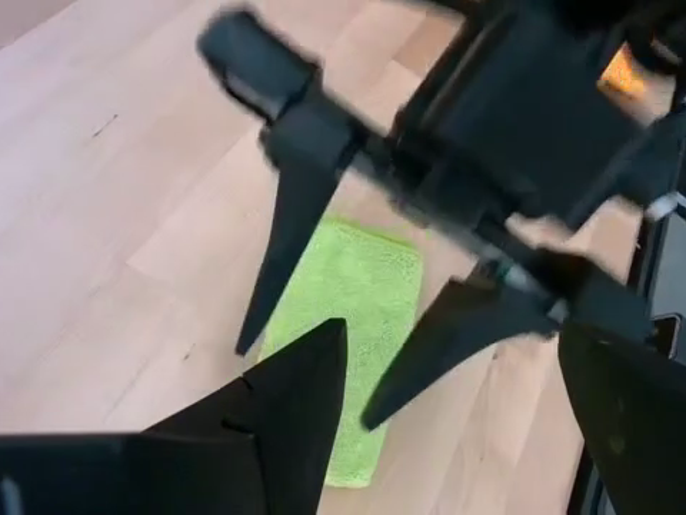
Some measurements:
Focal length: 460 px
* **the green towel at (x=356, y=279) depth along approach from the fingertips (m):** 0.195
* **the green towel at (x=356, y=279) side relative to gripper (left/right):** left
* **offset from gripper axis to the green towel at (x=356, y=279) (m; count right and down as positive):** (-0.045, 0.064)
